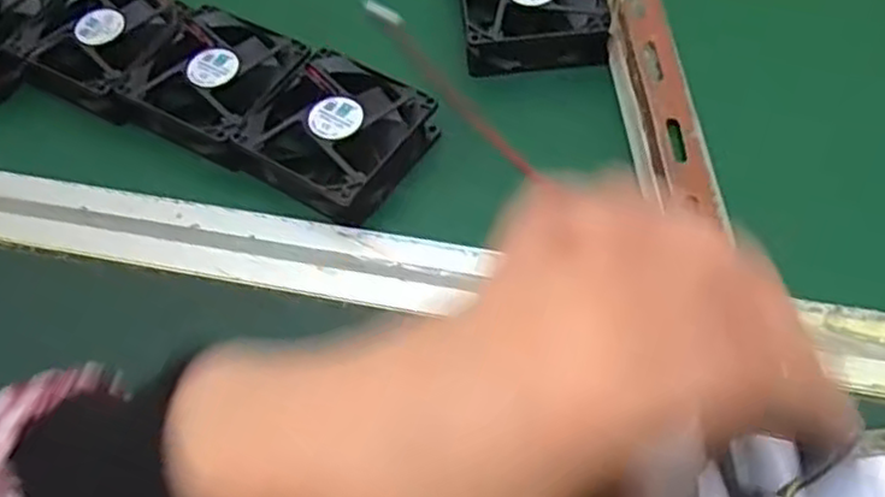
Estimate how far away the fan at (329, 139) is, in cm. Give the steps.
Endpoints: (268, 100), (405, 177)
Physical span ~ 8.4 cm
Span in pixels = sqrt((405 - 268)**2 + (177 - 100)**2) = 157 px
Focal length ~ 780 px
Depth = focal length * physical span / span in pixels = 780 * 8.4 / 157 = 41.7 cm
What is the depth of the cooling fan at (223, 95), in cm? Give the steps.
Endpoints: (250, 22), (165, 138)
Physical span ~ 8.1 cm
Span in pixels = sqrt((250 - 165)**2 + (138 - 22)**2) = 144 px
Depth = focal length * physical span / span in pixels = 780 * 8.1 / 144 = 43.9 cm
